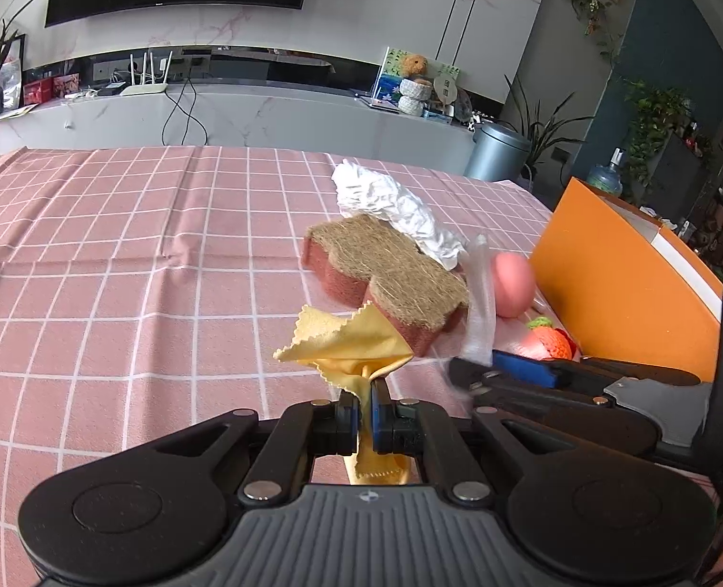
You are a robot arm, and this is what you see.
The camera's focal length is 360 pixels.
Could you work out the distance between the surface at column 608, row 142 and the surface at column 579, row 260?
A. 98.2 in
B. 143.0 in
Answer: A
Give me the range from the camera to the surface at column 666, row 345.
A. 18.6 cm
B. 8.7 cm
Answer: A
